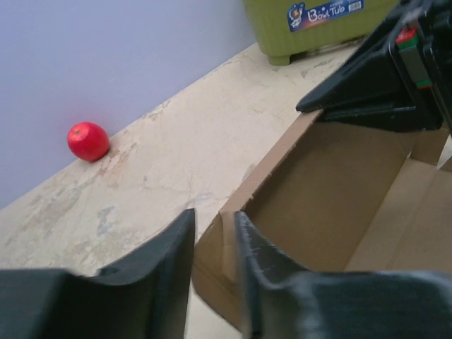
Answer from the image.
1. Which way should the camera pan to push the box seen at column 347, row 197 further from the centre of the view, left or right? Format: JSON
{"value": "left"}
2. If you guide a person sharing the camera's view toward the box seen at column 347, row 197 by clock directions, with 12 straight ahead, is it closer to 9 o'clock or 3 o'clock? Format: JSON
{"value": "3 o'clock"}
